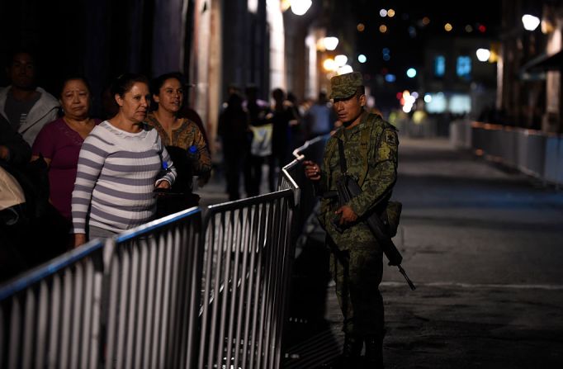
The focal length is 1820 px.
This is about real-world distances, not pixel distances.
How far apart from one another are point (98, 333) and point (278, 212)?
14.9 ft

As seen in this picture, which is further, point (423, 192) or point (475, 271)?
point (423, 192)

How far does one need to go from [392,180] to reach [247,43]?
38102mm

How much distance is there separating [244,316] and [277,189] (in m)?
4.39

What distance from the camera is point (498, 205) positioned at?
29.9m

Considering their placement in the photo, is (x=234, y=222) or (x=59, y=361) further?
(x=234, y=222)

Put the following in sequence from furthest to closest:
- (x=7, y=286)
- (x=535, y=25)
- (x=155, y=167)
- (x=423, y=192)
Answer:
(x=535, y=25), (x=423, y=192), (x=155, y=167), (x=7, y=286)

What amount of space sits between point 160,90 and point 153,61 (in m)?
12.2

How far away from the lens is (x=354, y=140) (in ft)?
37.0

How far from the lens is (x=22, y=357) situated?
5.23 m

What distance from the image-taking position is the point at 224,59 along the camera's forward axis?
150 feet

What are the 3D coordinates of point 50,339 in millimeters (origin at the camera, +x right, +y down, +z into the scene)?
(-711, 478, 5590)

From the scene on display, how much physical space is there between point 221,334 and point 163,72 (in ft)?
58.3

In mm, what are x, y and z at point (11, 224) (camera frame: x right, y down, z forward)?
(-1406, 206, 9437)

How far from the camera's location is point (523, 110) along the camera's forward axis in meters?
78.1

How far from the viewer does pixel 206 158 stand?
45.5ft

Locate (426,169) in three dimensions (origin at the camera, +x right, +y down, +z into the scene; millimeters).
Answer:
(3780, -388, 47359)

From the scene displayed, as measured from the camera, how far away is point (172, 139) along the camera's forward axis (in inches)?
534

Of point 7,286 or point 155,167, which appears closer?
point 7,286

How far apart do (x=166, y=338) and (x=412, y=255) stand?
12718 mm

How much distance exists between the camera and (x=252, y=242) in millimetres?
9669

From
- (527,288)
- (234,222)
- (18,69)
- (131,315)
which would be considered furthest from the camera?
(527,288)

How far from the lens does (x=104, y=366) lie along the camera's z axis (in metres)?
6.61
